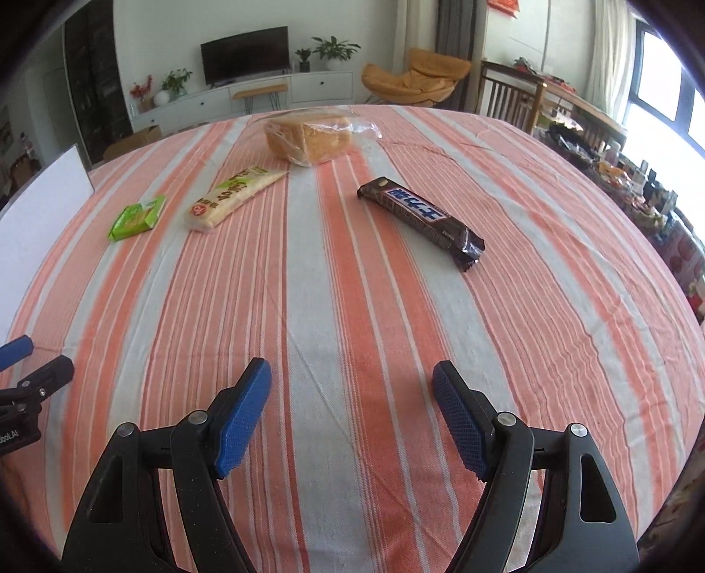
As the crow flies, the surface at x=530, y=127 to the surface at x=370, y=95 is 1.585 meters.
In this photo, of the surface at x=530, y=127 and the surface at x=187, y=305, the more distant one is the surface at x=530, y=127.
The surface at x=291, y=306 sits 0.146 meters from the camera.
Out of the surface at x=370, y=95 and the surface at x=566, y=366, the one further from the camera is the surface at x=370, y=95.
